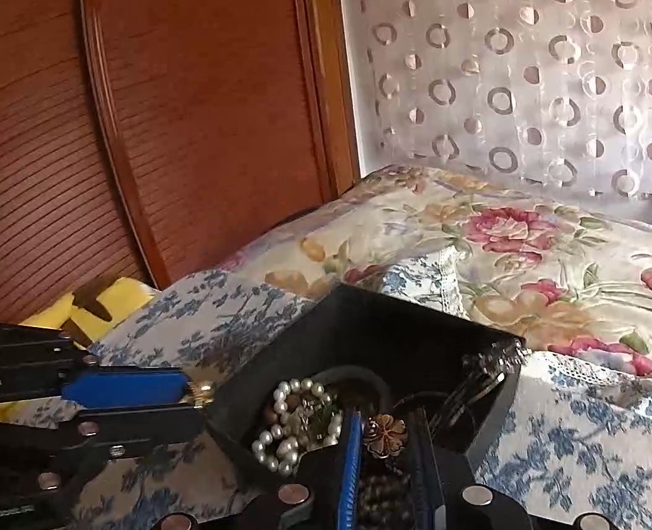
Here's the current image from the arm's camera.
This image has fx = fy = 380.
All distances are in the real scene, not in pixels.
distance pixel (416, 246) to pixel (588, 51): 1374 mm
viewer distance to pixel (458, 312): 677 mm
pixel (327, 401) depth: 211 mm
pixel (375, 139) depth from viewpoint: 2249 mm
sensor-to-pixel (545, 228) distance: 962 mm
